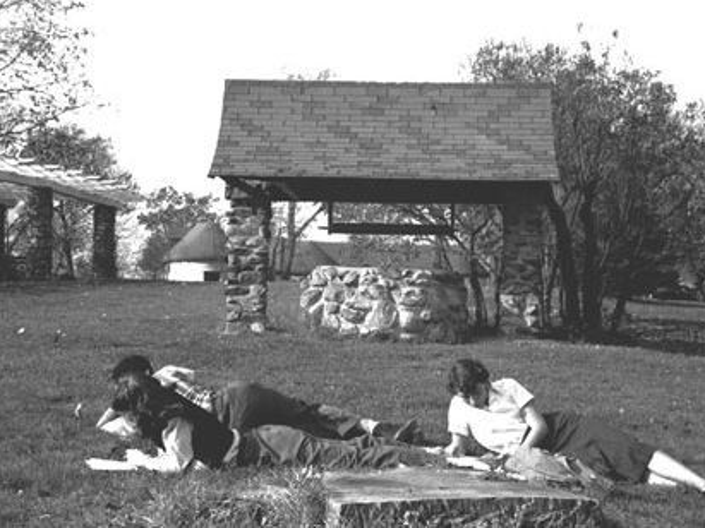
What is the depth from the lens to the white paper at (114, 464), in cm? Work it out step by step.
Opposite edges: (85, 464), (136, 466)
True size parallel to the image plane ≈ 30.0 cm
Size in pixels = √((136 - 85)² + (466 - 464)²) = 51 px
Focal length ≈ 1000 px
Depth = focal length · true size / size in pixels = 1000 · 30.0 / 51 = 588.2 cm
